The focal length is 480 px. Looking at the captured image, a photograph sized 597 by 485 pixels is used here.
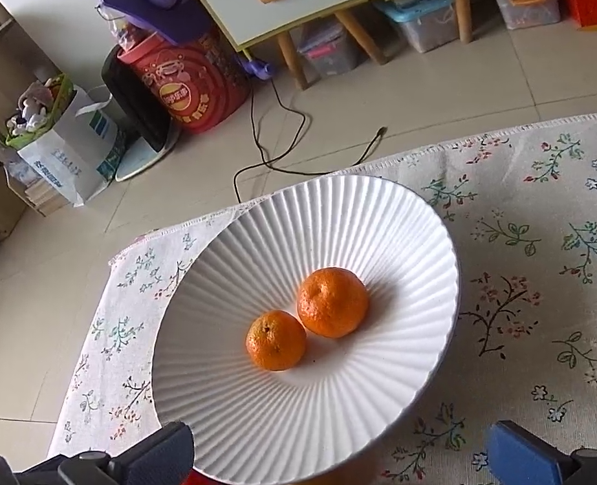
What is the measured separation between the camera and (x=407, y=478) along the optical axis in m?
0.21

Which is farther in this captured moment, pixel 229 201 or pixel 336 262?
pixel 229 201

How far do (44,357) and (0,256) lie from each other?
3.017 ft

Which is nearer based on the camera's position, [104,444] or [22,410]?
[104,444]

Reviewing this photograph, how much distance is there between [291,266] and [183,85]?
1048mm

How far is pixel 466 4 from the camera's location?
0.92 metres

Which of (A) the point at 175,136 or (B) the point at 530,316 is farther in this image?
(A) the point at 175,136

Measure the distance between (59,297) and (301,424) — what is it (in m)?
1.19

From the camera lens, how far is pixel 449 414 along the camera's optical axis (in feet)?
0.71

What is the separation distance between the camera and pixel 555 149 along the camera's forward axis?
0.931 ft

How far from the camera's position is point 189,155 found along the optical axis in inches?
50.50

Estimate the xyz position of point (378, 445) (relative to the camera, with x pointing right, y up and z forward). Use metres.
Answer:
(0.039, -0.102, 0.225)

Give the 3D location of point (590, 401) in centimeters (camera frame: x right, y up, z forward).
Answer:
(13.5, -7.0, 18.5)

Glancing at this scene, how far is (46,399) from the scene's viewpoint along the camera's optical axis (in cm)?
95.6

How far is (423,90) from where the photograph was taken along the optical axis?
3.138 feet

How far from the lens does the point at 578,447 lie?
17.5 centimetres

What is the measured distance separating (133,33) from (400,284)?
120.5cm

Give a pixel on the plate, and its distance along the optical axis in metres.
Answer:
(241, 457), 0.226 metres
